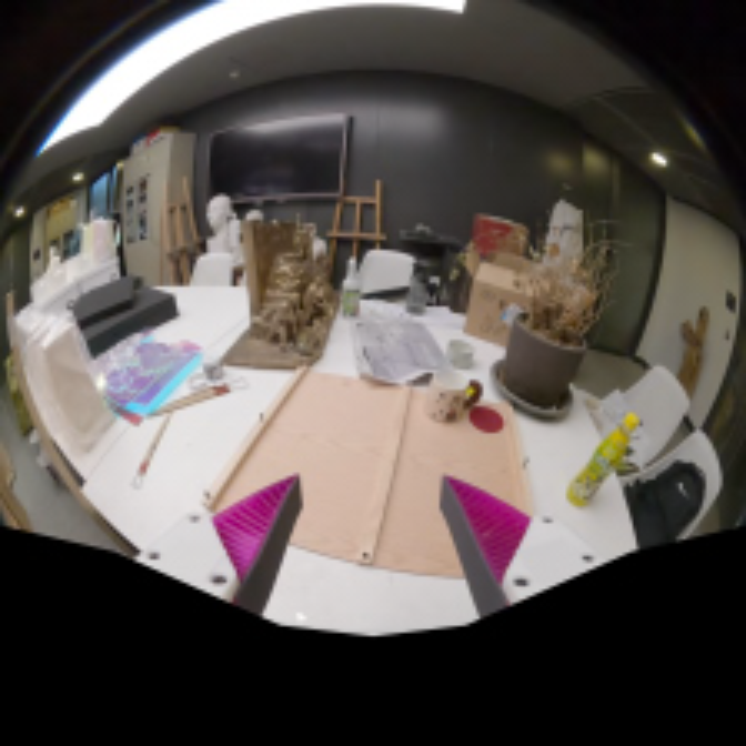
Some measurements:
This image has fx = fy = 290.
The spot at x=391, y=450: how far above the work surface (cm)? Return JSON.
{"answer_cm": 1.8}
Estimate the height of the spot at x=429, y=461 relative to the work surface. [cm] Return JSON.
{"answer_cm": 0.0}
